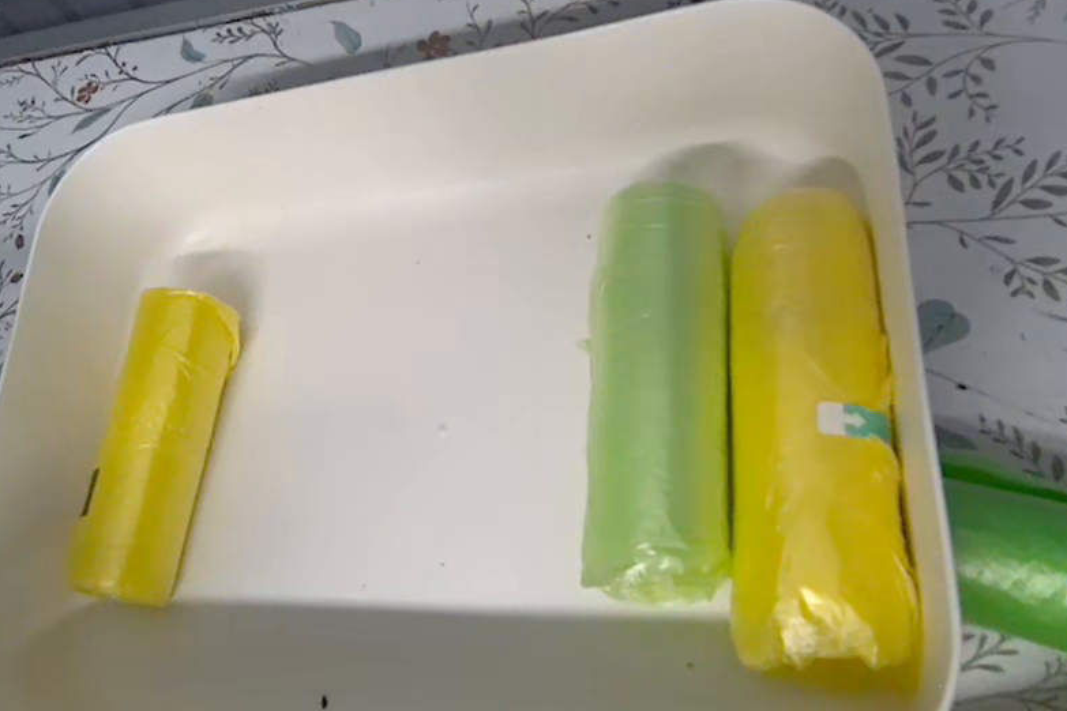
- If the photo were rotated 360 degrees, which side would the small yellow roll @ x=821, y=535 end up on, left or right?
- Right
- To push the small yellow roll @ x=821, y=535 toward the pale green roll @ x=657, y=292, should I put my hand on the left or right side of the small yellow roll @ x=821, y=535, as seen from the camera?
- Right
